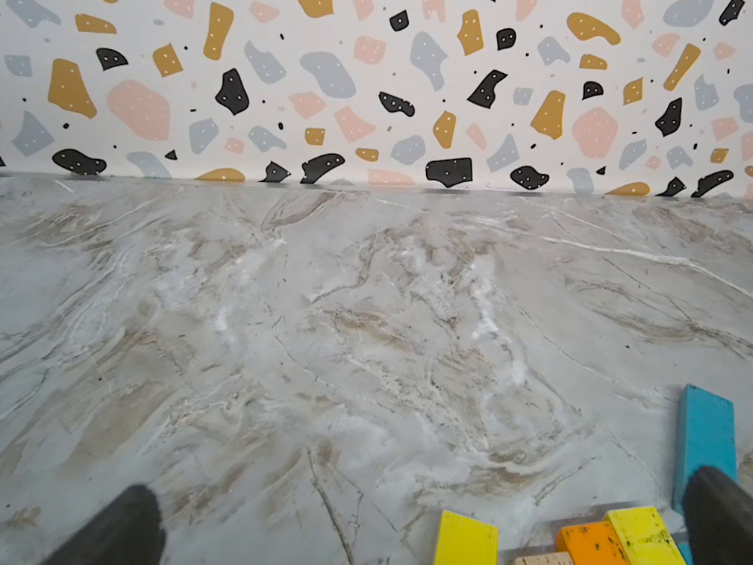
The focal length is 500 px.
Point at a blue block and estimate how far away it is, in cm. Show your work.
Location: (707, 413)
Opposite edges: (677, 448), (735, 452)
Apparent size = √((735 − 677)² + (452 − 448)²) = 58 px
Real size ≈ 3.6 cm
Depth = focal length × real size / apparent size = 500 × 3.6 / 58 = 31.0 cm
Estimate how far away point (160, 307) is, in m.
0.372
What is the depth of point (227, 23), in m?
0.478
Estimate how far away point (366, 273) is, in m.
0.429
